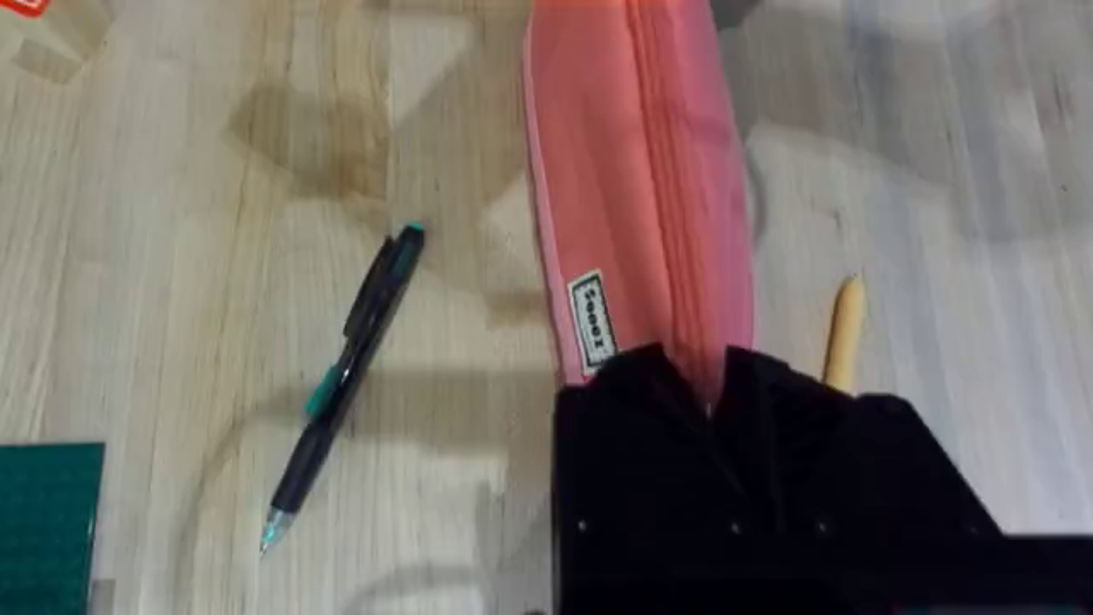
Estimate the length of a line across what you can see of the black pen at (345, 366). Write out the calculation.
True size ≈ 14.7 cm
Opposite edges: (259, 549), (414, 223)
Size in the image = sqrt((414 - 259)^2 + (549 - 223)^2) = 361 px
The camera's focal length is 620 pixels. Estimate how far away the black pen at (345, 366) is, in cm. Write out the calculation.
Distance from the camera = focal length * true size / size in the image = 620 * 14.7 / 361 = 25.2 cm
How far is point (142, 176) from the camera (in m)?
0.28
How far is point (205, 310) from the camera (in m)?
0.27
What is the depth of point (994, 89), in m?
0.32
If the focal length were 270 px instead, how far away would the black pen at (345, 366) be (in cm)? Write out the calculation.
Distance from the camera = focal length * true size / size in the image = 270 * 14.7 / 361 = 11.0 cm
